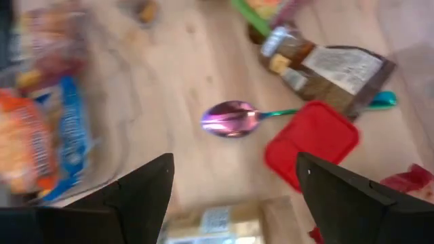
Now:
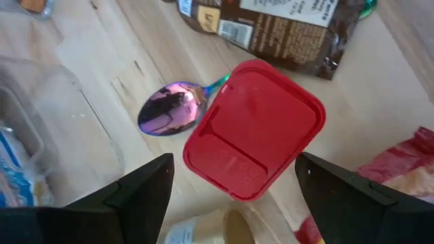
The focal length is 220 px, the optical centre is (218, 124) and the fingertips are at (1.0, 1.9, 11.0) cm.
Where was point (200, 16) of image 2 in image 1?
[274, 60]
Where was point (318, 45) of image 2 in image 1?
[346, 104]
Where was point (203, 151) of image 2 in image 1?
[280, 151]
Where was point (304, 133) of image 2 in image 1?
[344, 146]
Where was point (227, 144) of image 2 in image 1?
[296, 148]
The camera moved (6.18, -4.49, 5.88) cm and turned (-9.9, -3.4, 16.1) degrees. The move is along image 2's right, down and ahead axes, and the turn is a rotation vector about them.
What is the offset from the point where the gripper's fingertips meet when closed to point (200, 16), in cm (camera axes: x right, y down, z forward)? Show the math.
Match in image 1: (274, 60)
Lens distortion: small
Corrected for the turn = (274, 60) rotated by (9.9, 3.4, -16.1) degrees = (265, -1)
Parallax in x = 265 - 200 = 65 px
Pixels from centre = 265 - 218 = 47 px
Depth = (focal length * move right - pixels from centre * move ahead) / parallax = (220 * 6.18 - 47 * 5.88) / 65 = (1359.6 - 276.36) / 65 = 1083.24 / 65 = 16.7 cm
Right of the camera = (x - centre x) * depth / focal length = (200 - 218) * 16.7 / 220 = -1.4 cm
Down from the camera = (y - centre y) * depth / focal length = (16 - 124) * 16.7 / 220 = -8.2 cm
Offset = (right, down, depth) - fingertips = (-1.4, -8.2, 16.7) - (1.0, 1.9, 11.0) = (-2.4, -10.1, 5.7) cm
Is that point where the fingertips would close? no
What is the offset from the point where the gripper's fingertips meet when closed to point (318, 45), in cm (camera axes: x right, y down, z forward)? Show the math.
Match in image 1: (346, 104)
Lens distortion: small
Corrected for the turn = (346, 104) rotated by (9.9, 3.4, -16.1) degrees = (353, 23)
Parallax in x = 353 - 318 = 35 px
Pixels from centre = 353 - 218 = 135 px
Depth = (focal length * move right - pixels from centre * move ahead) / parallax = (220 * 6.18 - 135 * 5.88) / 35 = (1359.6 - 793.8) / 35 = 565.8 / 35 = 16.2 cm
Right of the camera = (x - centre x) * depth / focal length = (318 - 218) * 16.2 / 220 = 7.4 cm
Down from the camera = (y - centre y) * depth / focal length = (45 - 124) * 16.2 / 220 = -5.8 cm
Offset = (right, down, depth) - fingertips = (7.4, -5.8, 16.2) - (1.0, 1.9, 11.0) = (6.4, -7.7, 5.2) cm
Is that point where the fingertips would close? no
